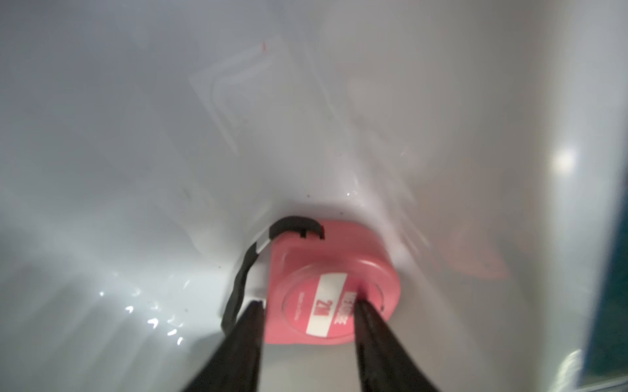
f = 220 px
Your fingertips get to the strap near (299, 225) if you move the hand 0.5 cm to the left, 3.7 cm up and 1.0 cm forward.
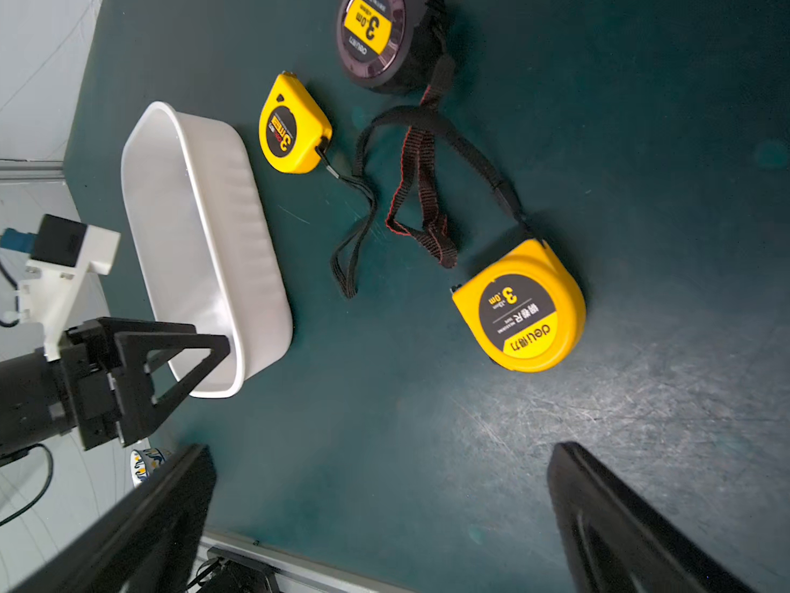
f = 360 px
Your fingertips get to the black tape measure near (391, 18) if you move the hand 0.9 cm to the right, 11.0 cm up and 15.7 cm forward.
